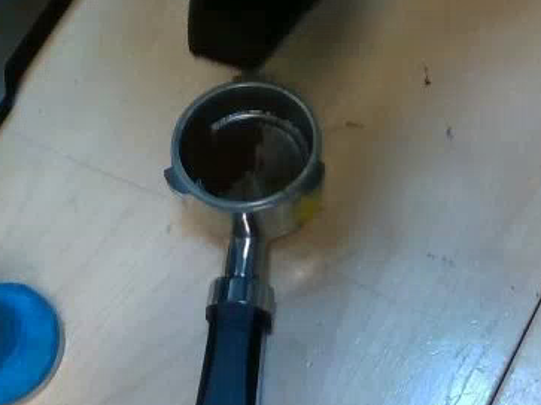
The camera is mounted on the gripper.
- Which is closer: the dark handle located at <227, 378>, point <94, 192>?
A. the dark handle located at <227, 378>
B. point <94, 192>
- A
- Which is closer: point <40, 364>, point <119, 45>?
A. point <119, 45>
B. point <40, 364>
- B
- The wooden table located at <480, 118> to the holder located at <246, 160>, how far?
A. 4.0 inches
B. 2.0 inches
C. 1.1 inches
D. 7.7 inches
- A
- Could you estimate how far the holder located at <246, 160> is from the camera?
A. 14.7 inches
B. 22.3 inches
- A
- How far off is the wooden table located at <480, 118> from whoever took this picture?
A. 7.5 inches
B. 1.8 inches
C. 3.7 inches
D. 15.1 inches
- D
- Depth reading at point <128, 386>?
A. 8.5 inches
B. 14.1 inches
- B
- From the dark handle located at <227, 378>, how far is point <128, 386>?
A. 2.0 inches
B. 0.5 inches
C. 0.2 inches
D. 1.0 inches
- A
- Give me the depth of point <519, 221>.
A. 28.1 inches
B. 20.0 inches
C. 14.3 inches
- C
